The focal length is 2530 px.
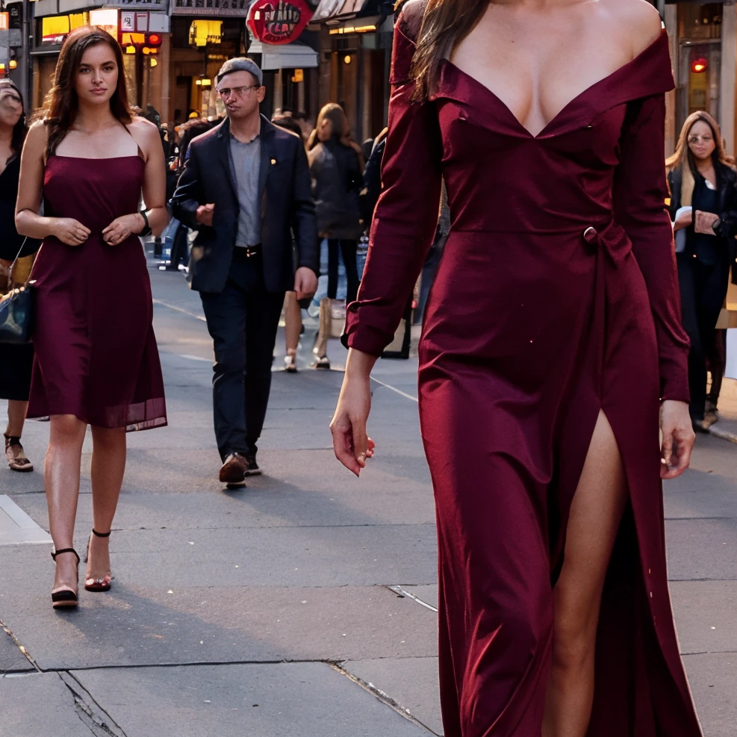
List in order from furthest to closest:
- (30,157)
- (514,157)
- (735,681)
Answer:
1. (30,157)
2. (735,681)
3. (514,157)

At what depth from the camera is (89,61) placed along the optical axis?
9.06 metres

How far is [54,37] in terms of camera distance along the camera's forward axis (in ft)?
190

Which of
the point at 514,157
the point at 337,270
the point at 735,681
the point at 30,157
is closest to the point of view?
the point at 514,157

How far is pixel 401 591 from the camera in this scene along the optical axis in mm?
9137

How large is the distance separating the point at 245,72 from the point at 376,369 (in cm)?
632

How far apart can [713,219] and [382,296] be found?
10128 mm

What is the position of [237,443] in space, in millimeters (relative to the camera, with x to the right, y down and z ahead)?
(-621, 356, 11945)

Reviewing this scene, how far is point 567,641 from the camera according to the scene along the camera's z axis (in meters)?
4.54

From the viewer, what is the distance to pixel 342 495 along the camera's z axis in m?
11.7

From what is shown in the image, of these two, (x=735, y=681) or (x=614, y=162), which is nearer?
(x=614, y=162)

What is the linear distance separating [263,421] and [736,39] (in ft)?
56.0

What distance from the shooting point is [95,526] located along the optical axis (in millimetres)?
9067

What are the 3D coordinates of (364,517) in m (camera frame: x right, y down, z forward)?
(-0.02, 0.65, 11.01)

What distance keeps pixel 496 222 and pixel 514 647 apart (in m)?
0.74

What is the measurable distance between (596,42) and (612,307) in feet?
1.54

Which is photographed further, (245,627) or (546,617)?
(245,627)

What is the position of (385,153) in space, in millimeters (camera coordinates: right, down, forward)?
(31, -390, 4585)

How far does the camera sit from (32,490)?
1162cm

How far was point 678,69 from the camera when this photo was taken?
103 ft

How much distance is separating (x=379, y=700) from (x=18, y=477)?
5.12m

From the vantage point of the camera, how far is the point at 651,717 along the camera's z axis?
4.61m

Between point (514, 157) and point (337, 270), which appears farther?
point (337, 270)
